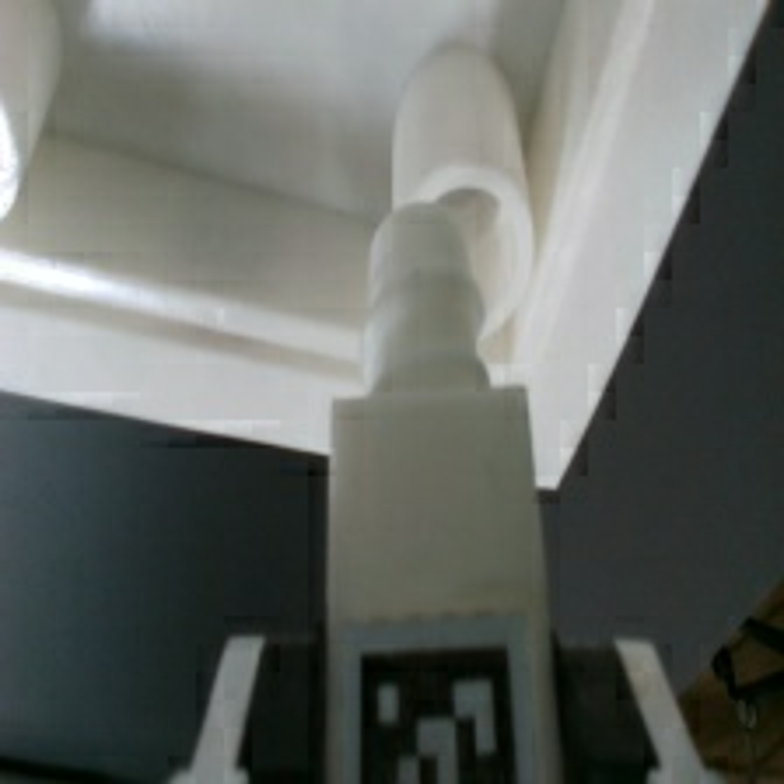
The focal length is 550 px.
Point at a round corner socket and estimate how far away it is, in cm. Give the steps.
Position in the image: (460, 148)
Edge pixels: (398, 203), (526, 182)
Size in the image = sqrt((526 - 398)^2 + (203 - 182)^2) = 130 px
Real size: about 2.9 cm
Distance from the camera = focal length * real size / size in the image = 550 * 2.9 / 130 = 12.3 cm
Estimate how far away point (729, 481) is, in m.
0.217
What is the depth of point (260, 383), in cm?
14.8
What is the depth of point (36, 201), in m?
0.137
